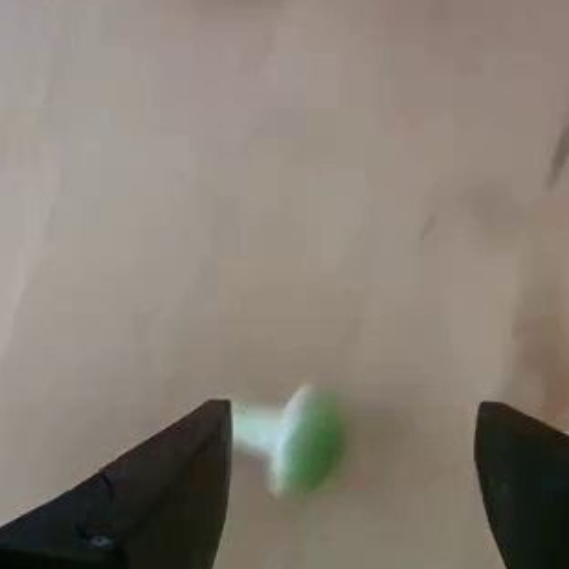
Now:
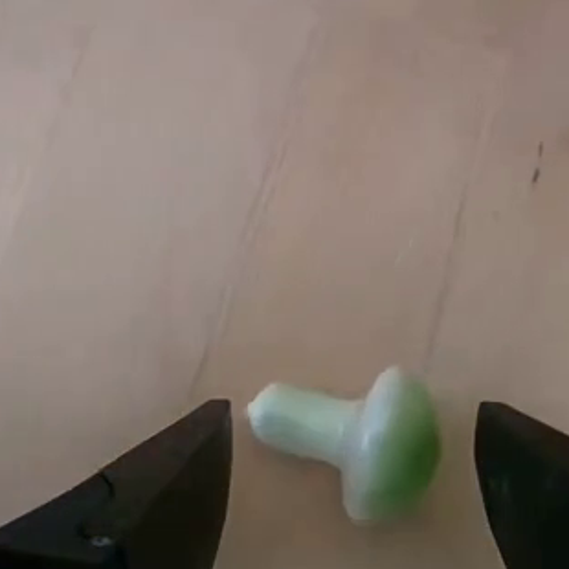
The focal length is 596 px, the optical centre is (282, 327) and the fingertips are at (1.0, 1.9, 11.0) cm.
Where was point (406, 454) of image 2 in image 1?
[316, 448]
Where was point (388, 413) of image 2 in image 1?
[300, 418]
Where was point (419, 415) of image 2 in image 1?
[324, 419]
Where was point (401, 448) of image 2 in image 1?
[311, 444]
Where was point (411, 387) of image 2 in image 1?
[319, 398]
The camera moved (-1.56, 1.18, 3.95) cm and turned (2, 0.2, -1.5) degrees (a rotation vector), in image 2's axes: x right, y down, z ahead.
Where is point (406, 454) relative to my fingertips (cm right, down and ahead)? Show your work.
Same point in image 1: (316, 448)
Lens distortion: small
Without the rotation = (316, 448) rotated by (-2, -0.2, 1.5) degrees = (311, 471)
Shift in x = 311 - 406 = -95 px
Pixels from centre = 311 - 282 = 29 px
Depth = (focal length * move right - pixels from centre * move ahead) / shift = (596 * (-1.56) - 29 * 3.95) / (-95) = (-929.76 - 114.55) / (-95) = -1044.31 / (-95) = 11.0 cm
Right of the camera = (x - centre x) * depth / focal length = (406 - 282) * 11.0 / 596 = 2.3 cm
Down from the camera = (y - centre y) * depth / focal length = (454 - 327) * 11.0 / 596 = 2.3 cm
From the fingertips = (right, down, depth) - fingertips = (2.3, 2.3, 11.0) - (1.0, 1.9, 11.0) = (1.3, 0.4, 0.0) cm
Between the fingers? yes
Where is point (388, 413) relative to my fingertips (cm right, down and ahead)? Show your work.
Same point in image 1: (300, 418)
Lens distortion: small
Without the rotation = (300, 418) rotated by (-2, -0.2, 1.5) degrees = (295, 440)
Shift in x = 295 - 388 = -93 px
Pixels from centre = 295 - 282 = 13 px
Depth = (focal length * move right - pixels from centre * move ahead) / shift = (596 * (-1.56) - 13 * 3.95) / (-93) = (-929.76 - 51.35) / (-93) = -981.11 / (-93) = 10.5 cm
Right of the camera = (x - centre x) * depth / focal length = (388 - 282) * 10.5 / 596 = 1.9 cm
Down from the camera = (y - centre y) * depth / focal length = (413 - 327) * 10.5 / 596 = 1.5 cm
From the fingertips = (right, down, depth) - fingertips = (1.9, 1.5, 10.5) - (1.0, 1.9, 11.0) = (0.9, -0.4, -0.5) cm
Between the fingers? yes
